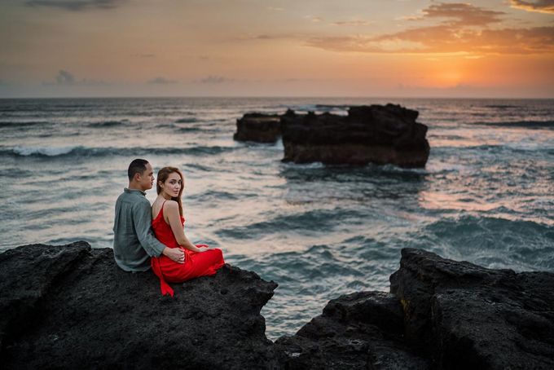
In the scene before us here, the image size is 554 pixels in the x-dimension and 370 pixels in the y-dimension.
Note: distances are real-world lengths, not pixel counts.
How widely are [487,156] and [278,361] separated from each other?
34.1m

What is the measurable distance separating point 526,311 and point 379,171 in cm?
2300

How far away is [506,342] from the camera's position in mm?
3619

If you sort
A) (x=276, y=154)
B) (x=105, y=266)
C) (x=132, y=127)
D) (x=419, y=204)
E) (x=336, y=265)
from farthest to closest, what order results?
(x=132, y=127) > (x=276, y=154) > (x=419, y=204) > (x=336, y=265) > (x=105, y=266)

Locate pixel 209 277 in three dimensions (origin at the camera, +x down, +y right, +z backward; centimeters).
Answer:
(105, -76, -466)

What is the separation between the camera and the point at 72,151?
3316cm

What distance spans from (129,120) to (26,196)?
183ft

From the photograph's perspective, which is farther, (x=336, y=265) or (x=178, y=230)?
(x=336, y=265)

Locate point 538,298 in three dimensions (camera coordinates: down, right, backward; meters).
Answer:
(1.23, 2.84, -4.46)

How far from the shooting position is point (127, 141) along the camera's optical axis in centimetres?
4172

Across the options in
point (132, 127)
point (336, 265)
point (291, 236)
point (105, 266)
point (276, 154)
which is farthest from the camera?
point (132, 127)

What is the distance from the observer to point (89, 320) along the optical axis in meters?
4.14

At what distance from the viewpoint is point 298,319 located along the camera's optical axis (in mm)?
8055

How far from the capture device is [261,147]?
3972 centimetres

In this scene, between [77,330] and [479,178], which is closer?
[77,330]

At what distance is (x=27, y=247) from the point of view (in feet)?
16.4

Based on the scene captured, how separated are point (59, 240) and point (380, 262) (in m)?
9.11

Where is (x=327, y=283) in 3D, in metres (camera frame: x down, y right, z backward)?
(2.34, 1.21, -9.82)

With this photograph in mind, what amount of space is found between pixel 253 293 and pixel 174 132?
50622mm

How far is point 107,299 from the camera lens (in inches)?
170

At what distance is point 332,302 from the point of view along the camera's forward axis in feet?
18.5

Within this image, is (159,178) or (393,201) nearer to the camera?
(159,178)

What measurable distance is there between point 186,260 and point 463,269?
3233mm
